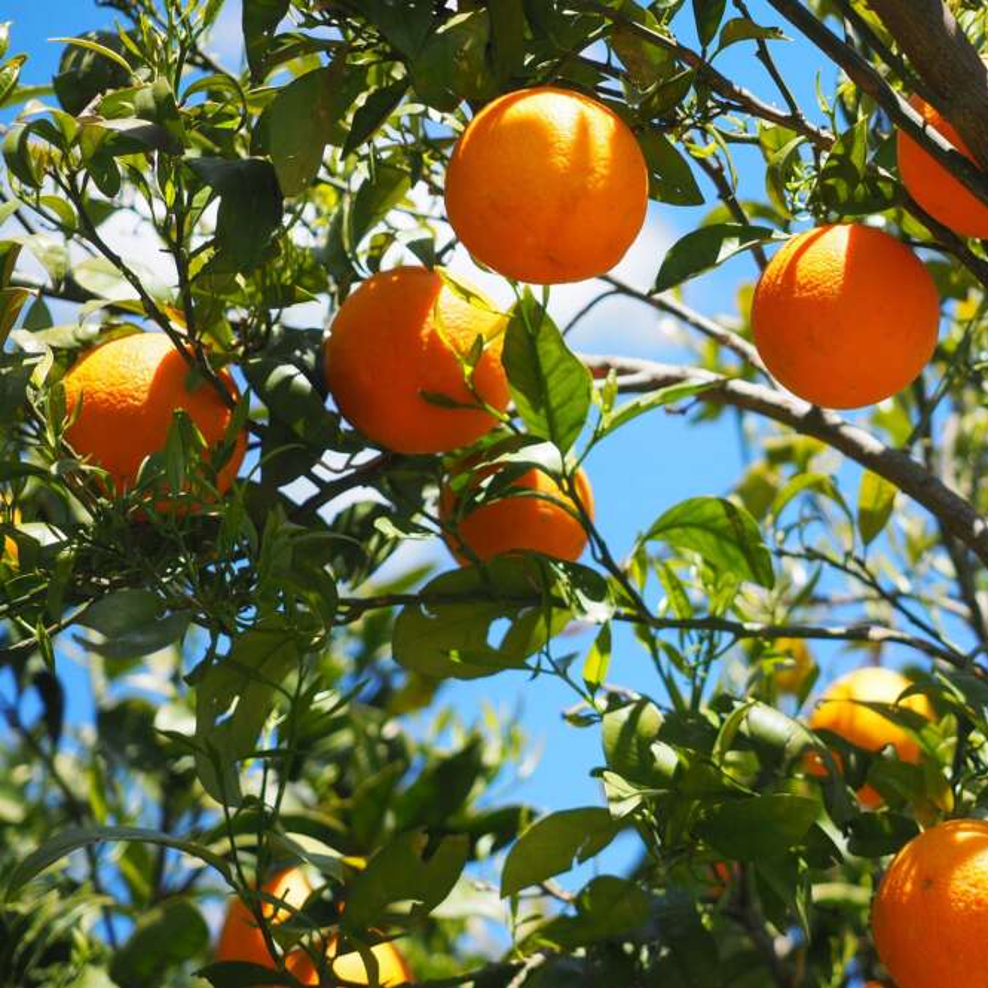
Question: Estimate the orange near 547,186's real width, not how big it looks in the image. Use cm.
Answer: 8 centimeters

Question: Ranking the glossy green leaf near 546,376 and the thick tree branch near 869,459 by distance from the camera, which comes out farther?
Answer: The thick tree branch

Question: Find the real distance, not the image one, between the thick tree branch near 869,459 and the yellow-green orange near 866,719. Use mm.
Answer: 165 millimeters

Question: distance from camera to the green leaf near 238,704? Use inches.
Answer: 38 inches

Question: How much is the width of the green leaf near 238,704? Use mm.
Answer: 34 millimeters

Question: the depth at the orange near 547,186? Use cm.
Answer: 85 centimeters

